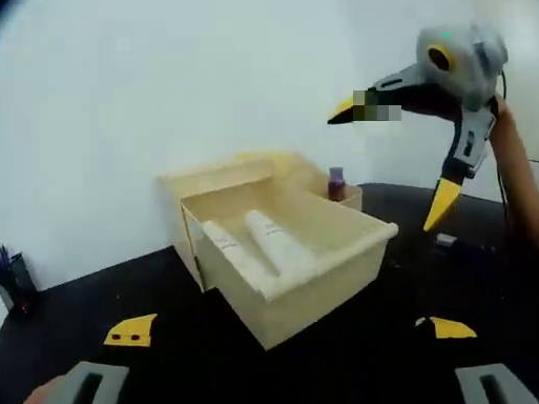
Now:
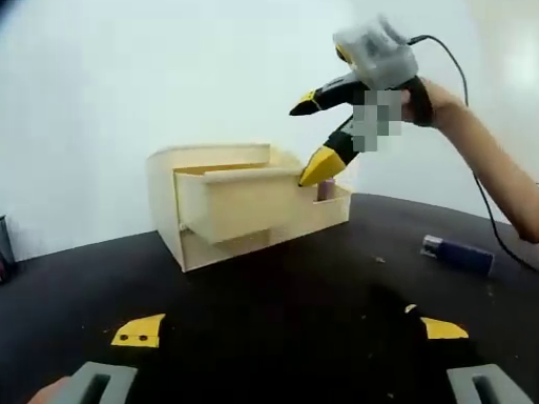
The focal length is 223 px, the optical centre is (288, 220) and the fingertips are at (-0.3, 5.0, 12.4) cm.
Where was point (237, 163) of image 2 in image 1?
[246, 182]
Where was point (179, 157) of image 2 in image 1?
[187, 184]
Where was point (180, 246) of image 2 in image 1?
[196, 268]
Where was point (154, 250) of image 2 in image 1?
[171, 267]
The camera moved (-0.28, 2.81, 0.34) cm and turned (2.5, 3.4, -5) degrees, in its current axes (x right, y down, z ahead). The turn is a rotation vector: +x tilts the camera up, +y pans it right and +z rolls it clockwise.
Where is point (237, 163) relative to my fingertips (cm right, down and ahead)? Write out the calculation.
Match in image 1: (246, 182)
Lens distortion: small
Corrected for the turn = (246, 182) rotated by (-2.5, -3.4, 5) degrees = (236, 187)
Shift in y = 187 - 163 = 24 px
Pixels from centre = 187 - 220 = -33 px
Depth = (focal length * move down - pixels from centre * move ahead) / shift = (223 * 2.81 - (-33) * 0.34) / 24 = (626.63 - (-11.22)) / 24 = 637.85 / 24 = 26.6 cm
Right of the camera ~ -6.3 cm
Down from the camera ~ -7.1 cm
Offset = (right, down, depth) - fingertips = (-6.3, -7.1, 26.6) - (-0.3, 5.0, 12.4) = (-6.0, -12.1, 14.2) cm
Would the fingertips close on that exact spot? no
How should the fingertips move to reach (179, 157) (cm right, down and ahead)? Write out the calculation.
Match in image 1: (187, 184)
Lens distortion: too large to triangulate
Depth ~ 21.0 cm
Right of the camera ~ -11.7 cm
Down from the camera ~ -6.7 cm
Offset = (right, down, depth) - fingertips = (-11.7, -6.7, 21.0) - (-0.3, 5.0, 12.4) = (-11.4, -11.7, 8.6) cm
Would the fingertips close on that exact spot? no
